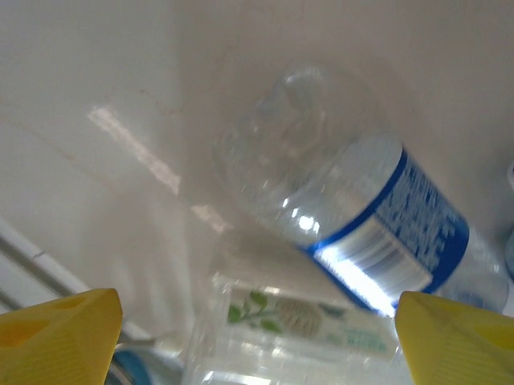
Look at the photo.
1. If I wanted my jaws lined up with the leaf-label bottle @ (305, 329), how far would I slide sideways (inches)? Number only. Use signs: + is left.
-0.8
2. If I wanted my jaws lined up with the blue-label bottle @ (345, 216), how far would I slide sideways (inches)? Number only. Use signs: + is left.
-1.0
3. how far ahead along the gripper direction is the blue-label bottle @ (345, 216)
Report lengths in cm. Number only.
1.5
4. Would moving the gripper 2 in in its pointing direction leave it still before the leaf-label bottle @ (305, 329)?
no
